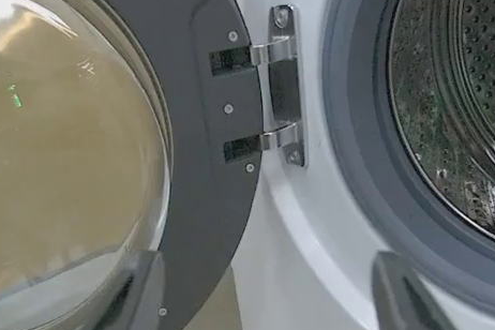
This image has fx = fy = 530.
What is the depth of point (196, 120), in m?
0.425
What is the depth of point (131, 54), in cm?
38.0
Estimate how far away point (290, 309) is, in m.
0.578
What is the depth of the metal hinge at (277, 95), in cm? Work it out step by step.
True size: about 12.1 cm
Opposite edges: (271, 8), (281, 150)
Size in pixels = sqrt((281 - 271)^2 + (150 - 8)^2) = 142 px
Depth = focal length * true size / size in pixels = 530 * 12.1 / 142 = 45.2 cm
